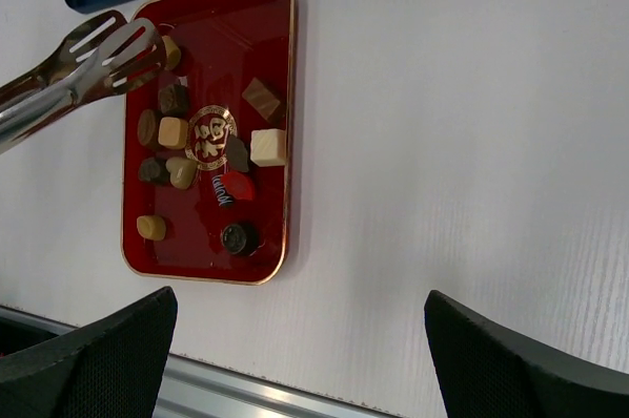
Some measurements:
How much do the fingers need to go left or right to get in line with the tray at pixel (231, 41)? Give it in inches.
2.4 inches to the left
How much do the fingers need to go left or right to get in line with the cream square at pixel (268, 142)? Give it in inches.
1.0 inches to the left
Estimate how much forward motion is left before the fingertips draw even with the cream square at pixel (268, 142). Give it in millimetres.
About 179 millimetres
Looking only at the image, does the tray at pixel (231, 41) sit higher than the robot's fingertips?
Yes
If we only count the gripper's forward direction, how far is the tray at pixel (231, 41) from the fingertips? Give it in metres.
About 0.271 metres
